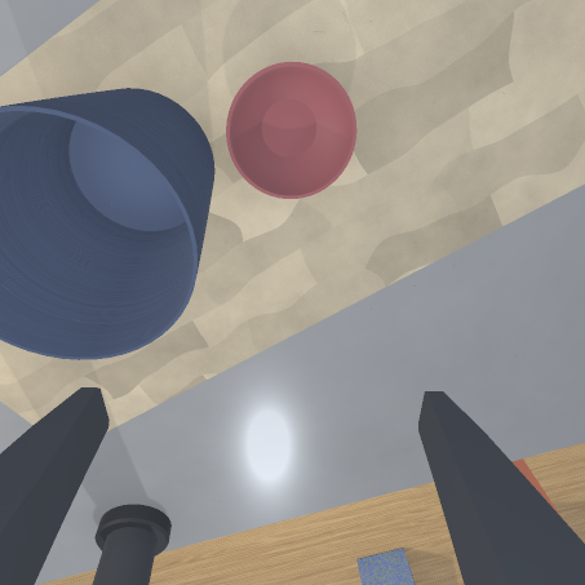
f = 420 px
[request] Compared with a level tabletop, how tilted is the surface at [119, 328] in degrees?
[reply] 89 degrees
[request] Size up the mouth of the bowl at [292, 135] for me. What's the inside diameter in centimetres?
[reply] 8.7 centimeters
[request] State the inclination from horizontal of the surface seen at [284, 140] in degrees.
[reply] 0 degrees
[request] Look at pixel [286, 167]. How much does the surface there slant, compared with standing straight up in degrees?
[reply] 50 degrees
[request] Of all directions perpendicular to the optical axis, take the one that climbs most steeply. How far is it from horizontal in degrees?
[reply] 31 degrees
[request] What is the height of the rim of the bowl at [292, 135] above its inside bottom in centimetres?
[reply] 2.8 centimeters
